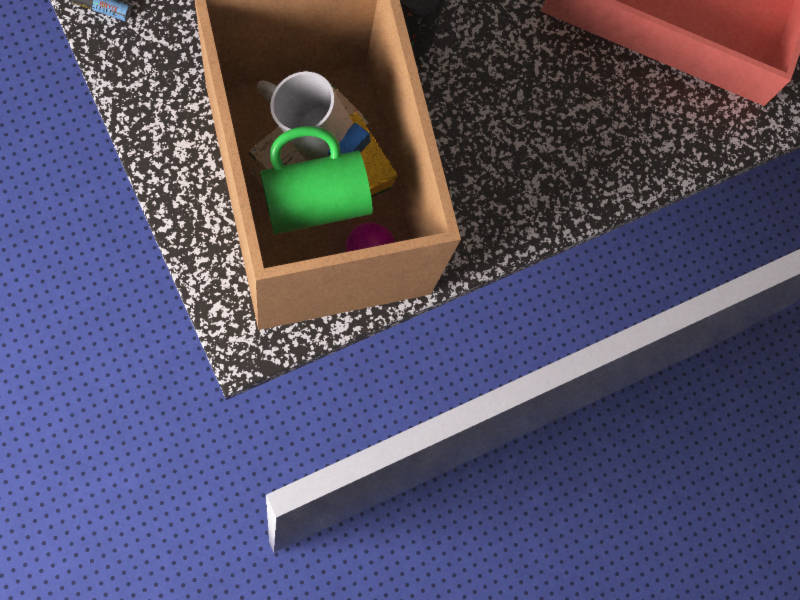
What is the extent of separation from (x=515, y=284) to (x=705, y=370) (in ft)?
1.344

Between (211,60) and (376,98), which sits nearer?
(211,60)

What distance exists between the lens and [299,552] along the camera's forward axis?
2088 millimetres

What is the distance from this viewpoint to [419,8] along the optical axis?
1.266 metres

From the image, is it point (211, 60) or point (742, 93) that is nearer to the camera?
point (211, 60)

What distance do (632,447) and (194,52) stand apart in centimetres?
123.4

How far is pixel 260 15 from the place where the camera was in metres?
1.191

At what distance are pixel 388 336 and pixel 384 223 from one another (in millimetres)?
889

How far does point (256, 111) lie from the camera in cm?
134.3

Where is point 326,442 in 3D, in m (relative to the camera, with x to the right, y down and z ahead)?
(-0.137, 0.266, 2.141)

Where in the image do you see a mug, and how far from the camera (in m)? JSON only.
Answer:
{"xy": [307, 109], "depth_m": 1.220}

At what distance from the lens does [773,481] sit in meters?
2.216

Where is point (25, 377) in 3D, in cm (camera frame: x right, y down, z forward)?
(-68.8, 14.2, 211.0)

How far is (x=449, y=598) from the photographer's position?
209.8 centimetres

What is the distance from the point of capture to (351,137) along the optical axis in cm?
118.6

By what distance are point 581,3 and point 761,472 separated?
119.4 centimetres

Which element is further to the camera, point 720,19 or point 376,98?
point 720,19

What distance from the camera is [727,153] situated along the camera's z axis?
139.9cm
